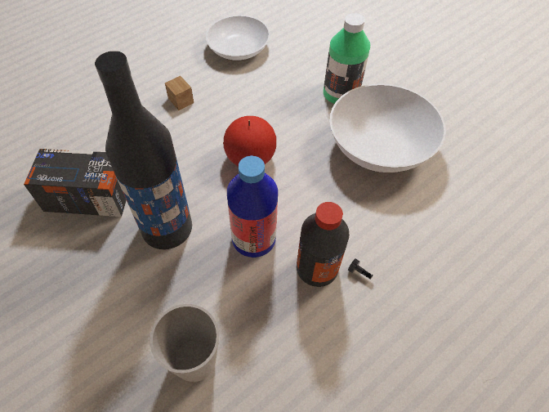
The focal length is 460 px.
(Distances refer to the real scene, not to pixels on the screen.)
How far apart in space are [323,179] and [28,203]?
462 mm

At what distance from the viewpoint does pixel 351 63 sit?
2.428 ft

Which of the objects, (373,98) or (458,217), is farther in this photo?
(373,98)

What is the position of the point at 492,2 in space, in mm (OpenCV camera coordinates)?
(445, -416, 983)

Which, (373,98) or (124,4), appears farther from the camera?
(124,4)

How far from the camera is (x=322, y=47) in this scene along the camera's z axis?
90.0 centimetres

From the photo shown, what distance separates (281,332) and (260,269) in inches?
3.62

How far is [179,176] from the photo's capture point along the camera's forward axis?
567 millimetres

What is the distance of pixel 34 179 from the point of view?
0.625 m

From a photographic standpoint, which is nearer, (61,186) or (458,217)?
(61,186)

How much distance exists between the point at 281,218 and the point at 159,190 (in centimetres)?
21.0

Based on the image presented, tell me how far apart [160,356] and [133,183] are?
0.195 metres

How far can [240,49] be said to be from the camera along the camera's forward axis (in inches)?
35.01

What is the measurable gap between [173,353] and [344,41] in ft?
1.710

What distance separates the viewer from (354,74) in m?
0.761

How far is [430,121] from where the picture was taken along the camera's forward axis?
2.431 feet

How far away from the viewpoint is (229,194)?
558mm

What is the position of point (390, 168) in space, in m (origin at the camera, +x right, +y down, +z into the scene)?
(0.164, -0.053, 0.674)

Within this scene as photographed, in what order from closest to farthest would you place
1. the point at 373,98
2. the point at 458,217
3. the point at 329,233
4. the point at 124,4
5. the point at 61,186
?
the point at 329,233
the point at 61,186
the point at 458,217
the point at 373,98
the point at 124,4

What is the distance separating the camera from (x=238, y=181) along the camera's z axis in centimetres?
54.3

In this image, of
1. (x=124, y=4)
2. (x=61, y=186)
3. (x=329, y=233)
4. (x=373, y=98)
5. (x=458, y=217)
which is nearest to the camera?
(x=329, y=233)

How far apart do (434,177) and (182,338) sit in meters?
0.447

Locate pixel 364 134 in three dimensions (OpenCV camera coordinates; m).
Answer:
(0.148, -0.118, 0.772)
